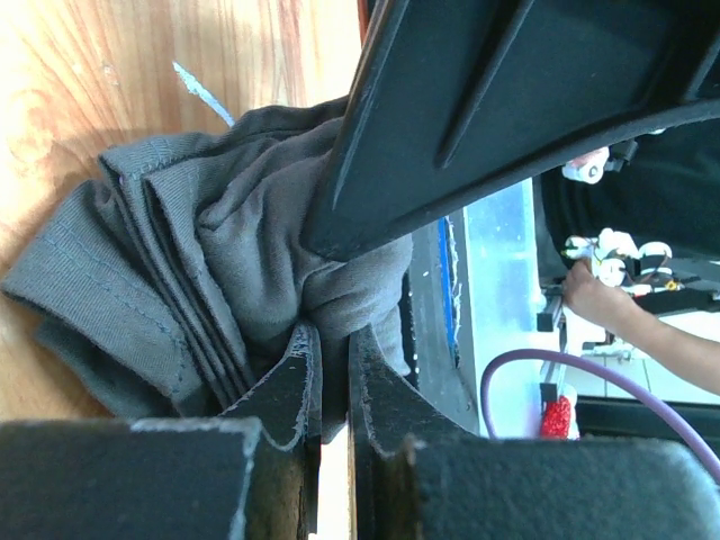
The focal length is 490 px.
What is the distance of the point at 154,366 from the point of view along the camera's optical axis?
0.335 feet

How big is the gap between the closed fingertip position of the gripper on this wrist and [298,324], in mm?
27

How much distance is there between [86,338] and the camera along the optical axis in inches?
3.89

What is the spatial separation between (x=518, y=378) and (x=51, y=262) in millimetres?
569

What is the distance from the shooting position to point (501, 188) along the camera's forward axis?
0.110m

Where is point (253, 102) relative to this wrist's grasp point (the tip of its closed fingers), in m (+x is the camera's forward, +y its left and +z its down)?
(0.011, 0.028, -0.074)

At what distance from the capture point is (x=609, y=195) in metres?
0.871

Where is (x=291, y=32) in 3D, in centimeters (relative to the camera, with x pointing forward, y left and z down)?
(18.2, 2.6, -9.0)

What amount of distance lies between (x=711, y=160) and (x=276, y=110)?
854 mm

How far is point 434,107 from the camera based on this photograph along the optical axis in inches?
3.95

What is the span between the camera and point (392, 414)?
0.263 feet

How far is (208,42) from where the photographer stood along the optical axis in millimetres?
142

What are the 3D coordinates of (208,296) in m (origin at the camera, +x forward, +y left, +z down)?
(0.109, 0.034, 0.006)

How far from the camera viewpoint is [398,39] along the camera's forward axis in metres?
0.093

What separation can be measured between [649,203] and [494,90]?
0.872 metres

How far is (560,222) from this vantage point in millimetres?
931

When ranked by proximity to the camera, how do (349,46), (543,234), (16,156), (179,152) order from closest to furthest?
(16,156) < (179,152) < (349,46) < (543,234)

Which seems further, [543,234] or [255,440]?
[543,234]

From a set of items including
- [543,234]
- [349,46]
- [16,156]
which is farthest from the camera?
[543,234]

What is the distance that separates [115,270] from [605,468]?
0.321 ft

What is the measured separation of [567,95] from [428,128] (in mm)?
29

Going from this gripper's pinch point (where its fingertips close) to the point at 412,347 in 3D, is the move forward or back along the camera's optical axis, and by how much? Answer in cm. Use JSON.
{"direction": "forward", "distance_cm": 13.9}

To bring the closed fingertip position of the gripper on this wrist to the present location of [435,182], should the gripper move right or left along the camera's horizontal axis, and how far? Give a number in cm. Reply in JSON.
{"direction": "right", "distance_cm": 2.4}

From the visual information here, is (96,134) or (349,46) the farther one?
(349,46)

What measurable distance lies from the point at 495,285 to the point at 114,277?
0.427 m

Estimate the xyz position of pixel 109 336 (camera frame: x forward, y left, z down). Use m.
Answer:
(0.096, 0.051, 0.014)
